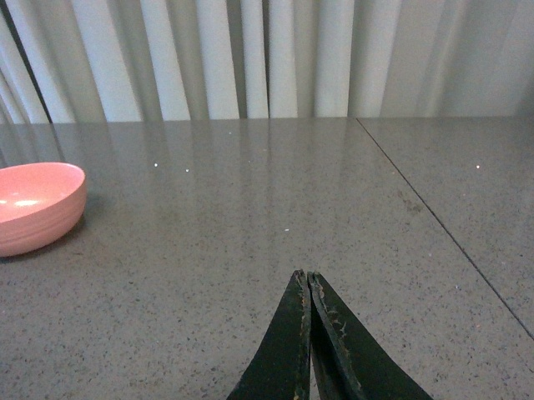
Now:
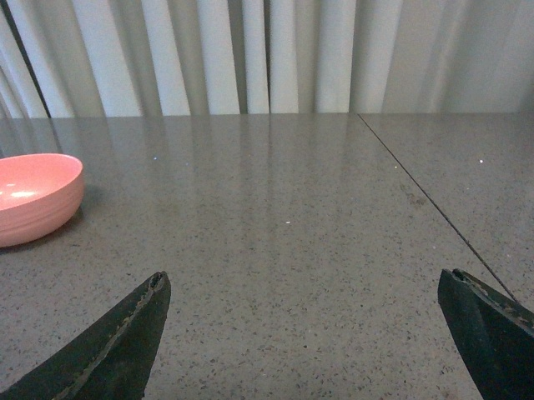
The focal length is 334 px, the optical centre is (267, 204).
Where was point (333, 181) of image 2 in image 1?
[331, 187]
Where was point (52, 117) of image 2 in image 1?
[54, 122]
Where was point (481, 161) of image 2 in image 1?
[477, 166]
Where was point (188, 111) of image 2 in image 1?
[188, 115]
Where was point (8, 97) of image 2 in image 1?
[10, 103]
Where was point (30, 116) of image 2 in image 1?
[31, 121]
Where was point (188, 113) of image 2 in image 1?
[188, 118]
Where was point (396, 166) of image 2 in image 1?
[394, 172]
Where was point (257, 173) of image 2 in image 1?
[256, 180]
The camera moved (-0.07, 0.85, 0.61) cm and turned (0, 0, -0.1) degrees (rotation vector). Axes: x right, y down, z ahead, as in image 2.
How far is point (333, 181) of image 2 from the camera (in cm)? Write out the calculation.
In image 1: (331, 187)
Lens distortion: small
Without the rotation = (331, 187) rotated by (0, 0, 0.1) degrees = (331, 187)
Shift in y = 187 − 181 = 6 px, too small to triangulate
Depth by eye ≈ 42.5 cm
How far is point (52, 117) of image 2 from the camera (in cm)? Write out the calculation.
In image 1: (54, 122)
Lens distortion: small
Without the rotation = (54, 122) rotated by (0, 0, 0.1) degrees = (54, 122)
Shift in y = 122 − 117 = 5 px, too small to triangulate
Depth by eye ≈ 69.5 cm
